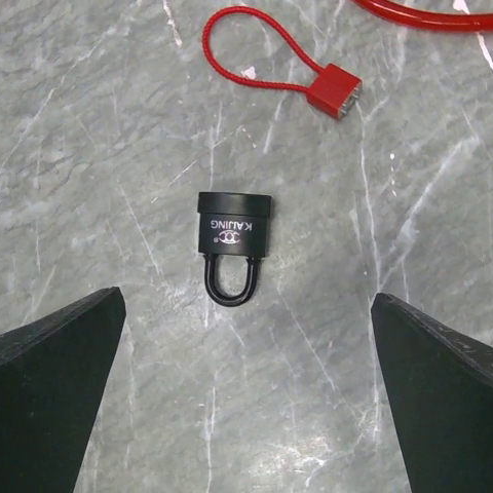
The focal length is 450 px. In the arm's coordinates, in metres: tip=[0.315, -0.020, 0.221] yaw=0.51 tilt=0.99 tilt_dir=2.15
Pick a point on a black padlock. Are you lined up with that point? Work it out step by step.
Black padlock: pixel (236, 213)
Spot straight below the gripper: (285, 297)
Offset right in the picture ≈ -0.035 m
Offset up in the picture ≈ 0.063 m
Picture right, in the arm's axes = (cos(yaw), sin(yaw)) = (cos(0.51), sin(0.51)) = (0.873, 0.488)
Picture up, in the arm's axes = (-sin(yaw), cos(yaw)) = (-0.488, 0.873)
Move = offset right · picture right + offset up · picture up = -0.035 · (0.873, 0.488) + 0.063 · (-0.488, 0.873) = (-0.061, 0.038) m
Target = tip + move = (0.315, -0.020) + (-0.061, 0.038) = (0.254, 0.018) m
Distance to move = √((-0.061)² + 0.038²) = 0.072 m
Lined up (within 0.02 m)? 0.072 ≥ 0.02, so no
